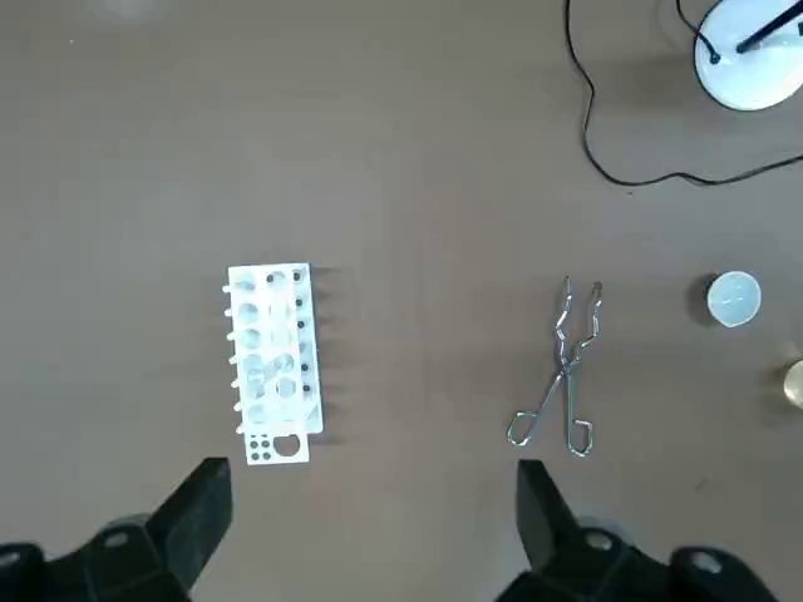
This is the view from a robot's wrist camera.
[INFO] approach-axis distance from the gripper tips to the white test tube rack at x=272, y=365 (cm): 36.7
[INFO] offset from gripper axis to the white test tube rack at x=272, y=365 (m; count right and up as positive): (-0.140, -0.059)
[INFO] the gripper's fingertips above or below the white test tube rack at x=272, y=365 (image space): below
